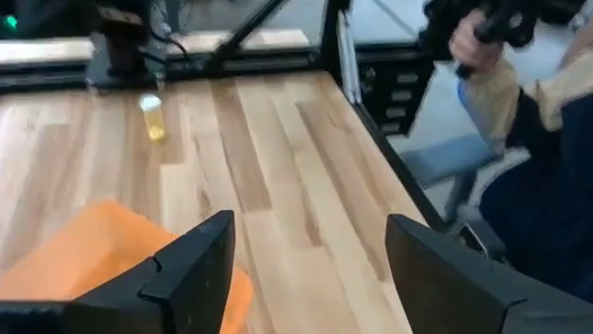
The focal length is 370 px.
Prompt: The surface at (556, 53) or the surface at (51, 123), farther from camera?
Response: surface at (556, 53)

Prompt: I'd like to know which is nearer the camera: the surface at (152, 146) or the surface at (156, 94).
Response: surface at (152, 146)

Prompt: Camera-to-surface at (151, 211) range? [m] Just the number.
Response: 0.442

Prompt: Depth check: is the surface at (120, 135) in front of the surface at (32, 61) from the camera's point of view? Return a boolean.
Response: true

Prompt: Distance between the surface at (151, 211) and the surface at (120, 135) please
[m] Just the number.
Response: 0.164

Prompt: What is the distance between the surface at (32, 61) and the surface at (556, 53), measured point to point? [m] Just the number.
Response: 3.544

